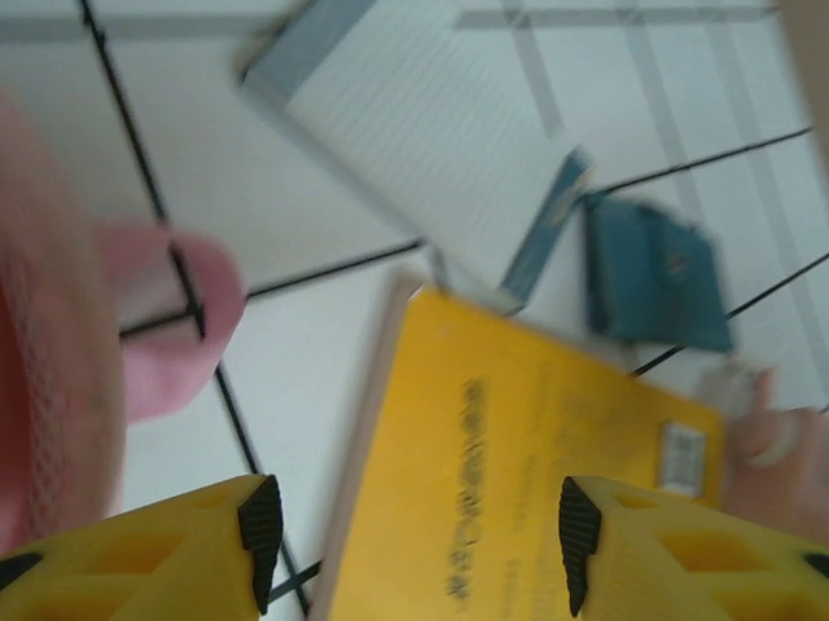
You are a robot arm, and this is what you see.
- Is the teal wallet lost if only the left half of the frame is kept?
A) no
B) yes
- B) yes
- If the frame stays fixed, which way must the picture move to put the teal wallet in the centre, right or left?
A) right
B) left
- B) left
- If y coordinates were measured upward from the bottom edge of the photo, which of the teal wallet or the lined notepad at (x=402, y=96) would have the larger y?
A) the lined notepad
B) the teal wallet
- A) the lined notepad
